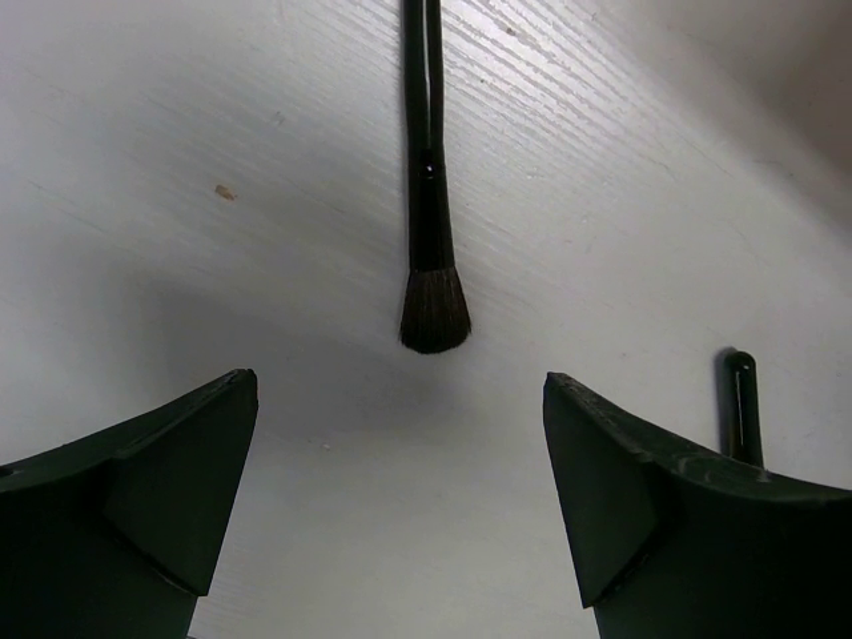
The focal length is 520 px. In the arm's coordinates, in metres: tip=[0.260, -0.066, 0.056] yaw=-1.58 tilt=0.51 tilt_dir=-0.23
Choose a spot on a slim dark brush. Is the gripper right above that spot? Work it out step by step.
Slim dark brush: pixel (435, 318)
Going straight down, the gripper lands at: (387, 324)
Error right in the image ~ 0.017 m
Error up in the image ~ 0.005 m
Image right, in the arm's axes = (cos(yaw), sin(yaw)) = (cos(-1.58), sin(-1.58)) = (-0.009, -1.000)
Image up, in the arm's axes = (-sin(yaw), cos(yaw)) = (1.000, -0.009)
Move = error right * image right + error up * image up = 0.017 * (-0.009, -1.000) + 0.005 * (1.000, -0.009) = (0.005, -0.017) m
Target = tip + move = (0.260, -0.066) + (0.005, -0.017) = (0.265, -0.083) m
Distance to move = sqrt(0.005**2 + (-0.017)**2) = 0.018 m
Lined up (within 0.02 m)? 0.018 < 0.02, so yes
